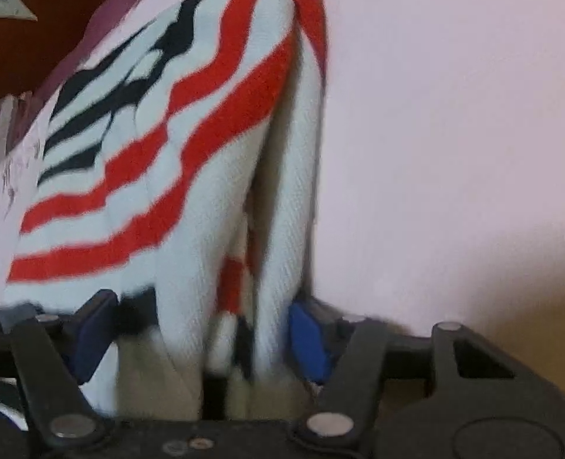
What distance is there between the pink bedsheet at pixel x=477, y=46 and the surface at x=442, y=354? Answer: 9.5 cm
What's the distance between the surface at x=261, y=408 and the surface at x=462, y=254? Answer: 7.1 cm
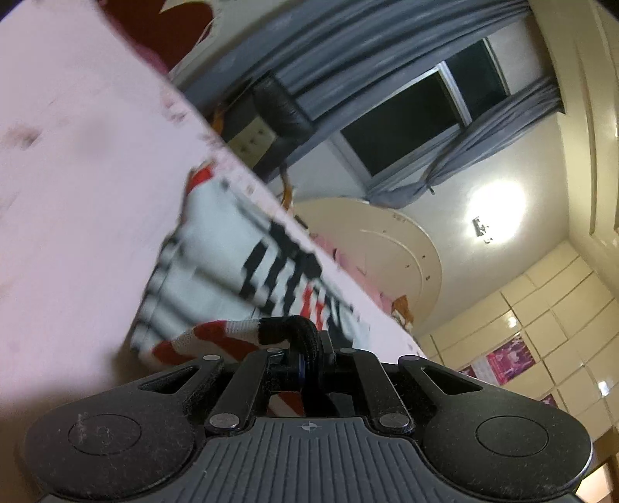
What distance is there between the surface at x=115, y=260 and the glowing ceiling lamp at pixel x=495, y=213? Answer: 268.6 cm
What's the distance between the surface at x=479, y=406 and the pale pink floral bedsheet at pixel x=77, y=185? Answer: 28.1 cm
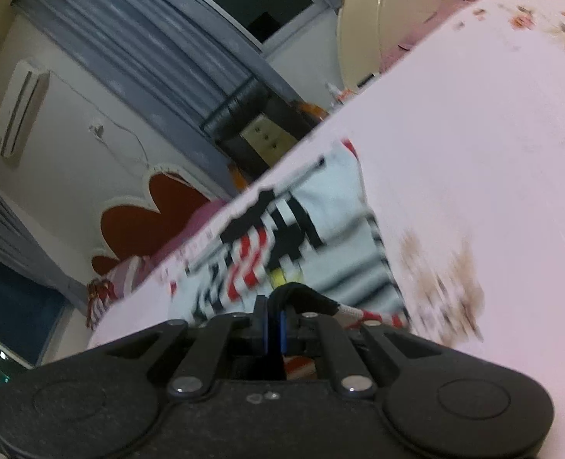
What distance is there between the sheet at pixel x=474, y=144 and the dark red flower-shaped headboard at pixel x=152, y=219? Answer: 209.1 cm
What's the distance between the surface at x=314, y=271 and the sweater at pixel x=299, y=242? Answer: 6.6 cm
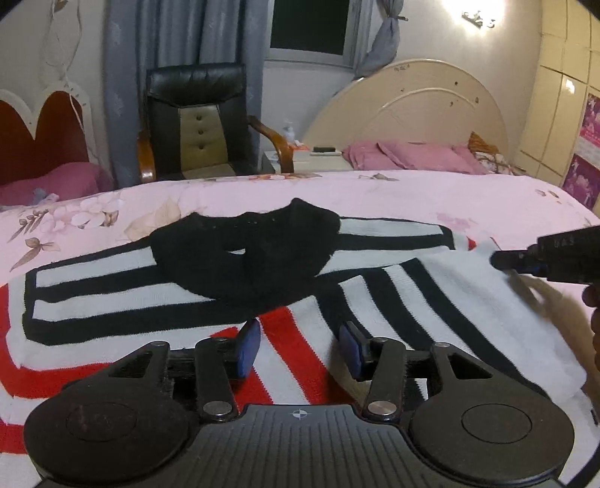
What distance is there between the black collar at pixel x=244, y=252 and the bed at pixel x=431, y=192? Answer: 27.4 cm
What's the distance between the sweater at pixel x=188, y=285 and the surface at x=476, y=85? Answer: 226.4 cm
